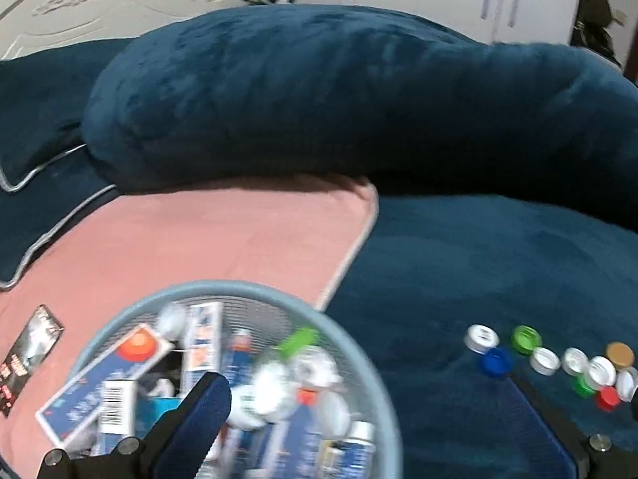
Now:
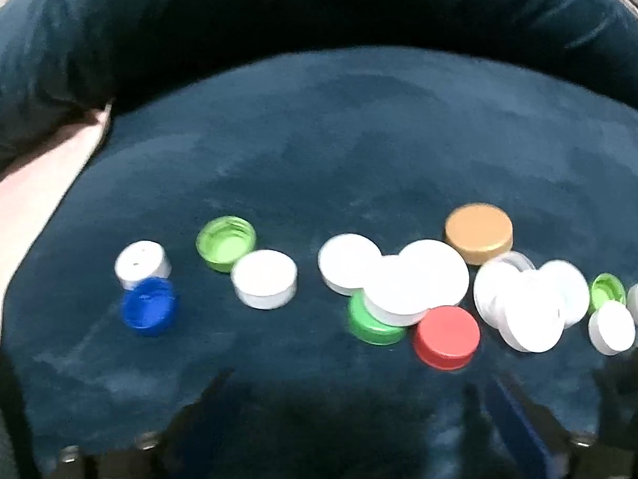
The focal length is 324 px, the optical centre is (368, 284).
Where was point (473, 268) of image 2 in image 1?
[617, 372]
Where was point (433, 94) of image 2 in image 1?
[592, 260]
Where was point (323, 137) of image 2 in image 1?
[545, 283]
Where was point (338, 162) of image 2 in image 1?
[556, 303]
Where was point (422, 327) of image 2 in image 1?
[601, 393]
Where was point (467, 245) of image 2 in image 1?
[615, 361]
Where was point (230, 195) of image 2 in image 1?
[509, 308]
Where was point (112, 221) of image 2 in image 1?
[428, 297]
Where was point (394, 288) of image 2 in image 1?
[596, 374]
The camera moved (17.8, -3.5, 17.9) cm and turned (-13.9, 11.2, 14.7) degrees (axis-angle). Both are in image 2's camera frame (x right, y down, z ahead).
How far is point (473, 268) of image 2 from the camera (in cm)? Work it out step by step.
Match in image 1: (617, 372)
Lens distortion: too large to triangulate
Depth ≈ 16.7 cm
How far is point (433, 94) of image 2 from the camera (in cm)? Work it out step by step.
Match in image 1: (592, 260)
Lens distortion: too large to triangulate
Depth ≈ 29.1 cm
